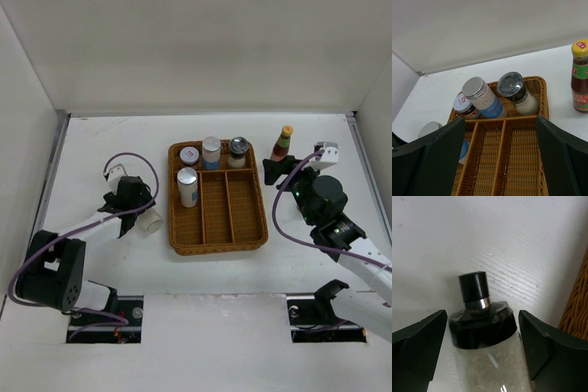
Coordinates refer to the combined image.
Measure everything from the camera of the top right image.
**Question:** Give the distance from the end effector fingertips to the slim red sauce bottle located at 584,77. (Unit: centimeters)
**Answer:** It measures 22.0 centimetres.

